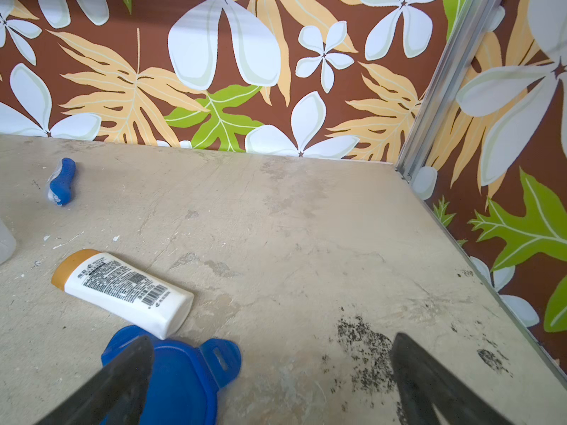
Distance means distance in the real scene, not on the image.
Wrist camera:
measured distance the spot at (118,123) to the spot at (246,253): 0.389 metres
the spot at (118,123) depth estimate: 0.445 metres
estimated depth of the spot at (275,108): 0.448 metres
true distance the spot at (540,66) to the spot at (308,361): 0.409 metres
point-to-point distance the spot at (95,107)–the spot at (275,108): 0.335 metres
